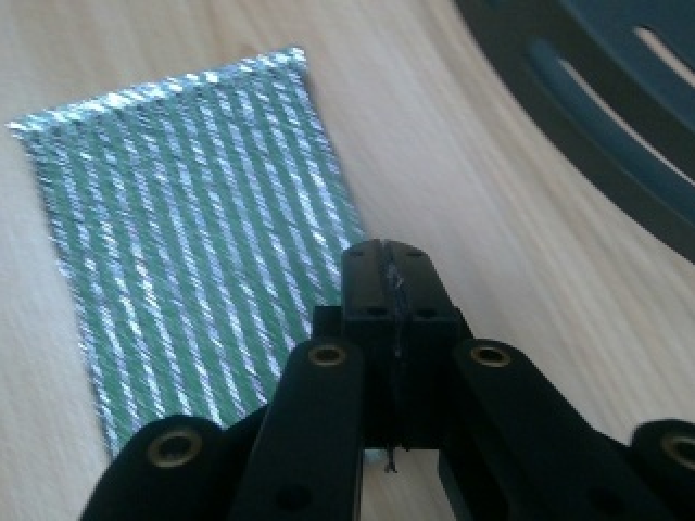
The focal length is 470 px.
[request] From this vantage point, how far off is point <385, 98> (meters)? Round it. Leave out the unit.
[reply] 0.17
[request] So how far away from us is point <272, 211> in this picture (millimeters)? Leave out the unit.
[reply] 153
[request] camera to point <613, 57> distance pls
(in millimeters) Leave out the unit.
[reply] 141
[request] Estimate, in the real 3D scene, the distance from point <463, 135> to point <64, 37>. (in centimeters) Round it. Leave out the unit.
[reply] 15
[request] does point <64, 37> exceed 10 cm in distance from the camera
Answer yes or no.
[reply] yes
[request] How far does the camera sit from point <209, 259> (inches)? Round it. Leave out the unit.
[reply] 6
